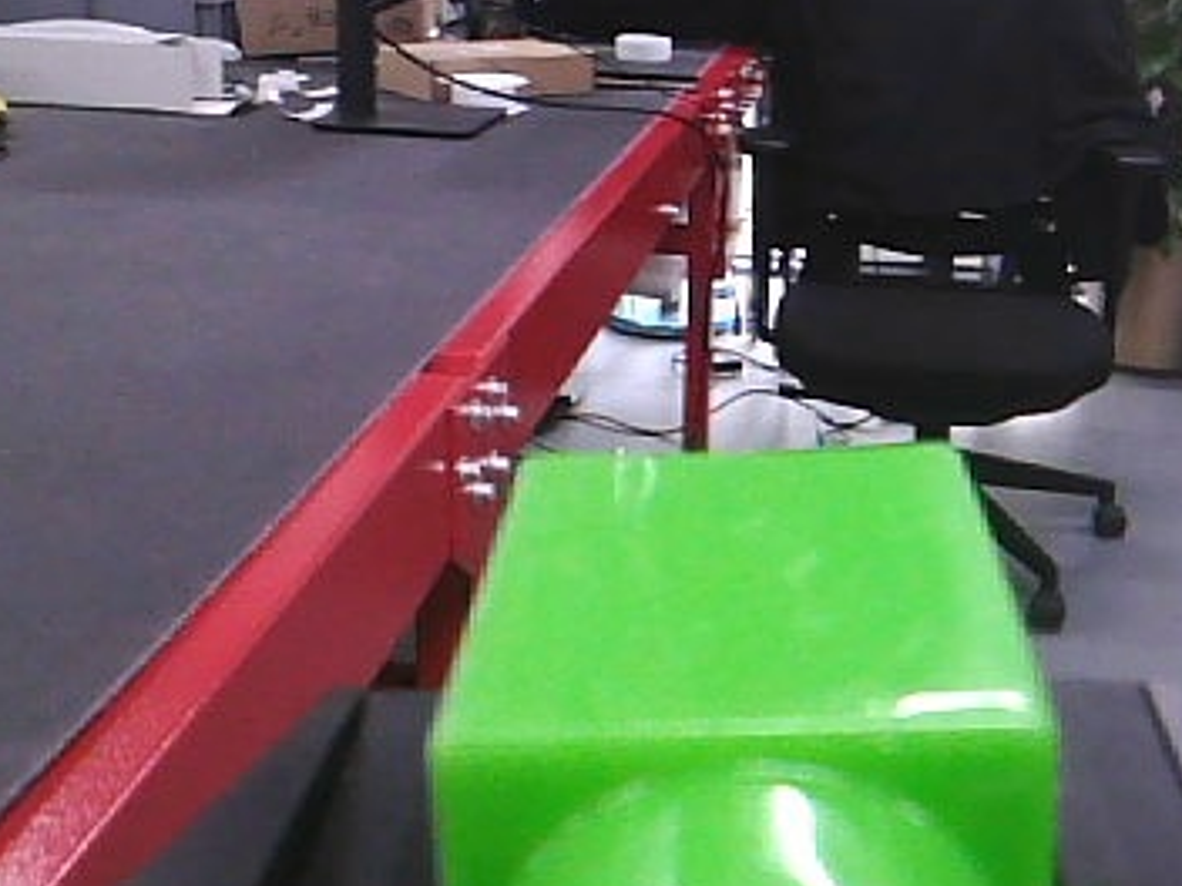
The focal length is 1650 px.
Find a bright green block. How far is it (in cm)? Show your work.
Position in the image: (743, 756)
Endpoints: (439, 831), (1056, 822)
Apparent size = sqrt((1056 - 439)^2 + (831 - 822)^2) = 617 px
True size: about 3.2 cm
Distance = focal length * true size / apparent size = 1650 * 3.2 / 617 = 8.6 cm
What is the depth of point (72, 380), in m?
0.984
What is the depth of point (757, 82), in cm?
274.6
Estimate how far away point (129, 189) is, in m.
1.502
